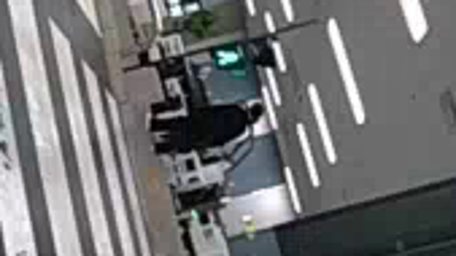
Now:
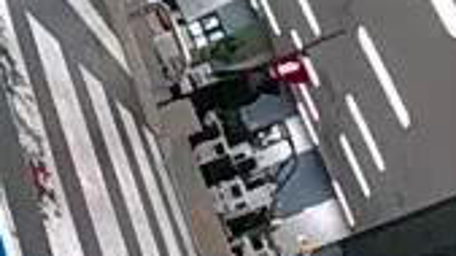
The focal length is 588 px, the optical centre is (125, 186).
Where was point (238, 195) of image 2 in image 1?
[192, 169]
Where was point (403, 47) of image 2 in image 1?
[368, 45]
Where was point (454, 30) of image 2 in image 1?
[418, 37]
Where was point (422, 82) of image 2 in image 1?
[381, 82]
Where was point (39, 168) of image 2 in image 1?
out of view
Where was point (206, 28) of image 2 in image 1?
out of view
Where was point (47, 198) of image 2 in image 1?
out of view
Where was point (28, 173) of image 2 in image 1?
out of view
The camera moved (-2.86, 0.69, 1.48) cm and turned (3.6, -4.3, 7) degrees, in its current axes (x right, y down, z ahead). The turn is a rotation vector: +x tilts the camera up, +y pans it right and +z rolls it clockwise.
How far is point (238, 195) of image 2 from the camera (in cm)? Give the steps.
Same point in image 1: (192, 169)
Lens distortion: small
With the camera's turn undone = (192, 169) rotated by (-3.6, 4.3, -7) degrees = (237, 195)
Shift in x = 237 − 238 = -1 px, too small to triangulate
Estimated depth ≈ 960.1 cm
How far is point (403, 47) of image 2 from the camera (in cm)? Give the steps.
Same point in image 1: (368, 45)
Lens distortion: small
With the camera's turn undone = (368, 45) rotated by (-3.6, 4.3, -7) degrees = (400, 48)
Shift in x = 400 − 403 = -3 px, too small to triangulate
Estimated depth ≈ 542.2 cm
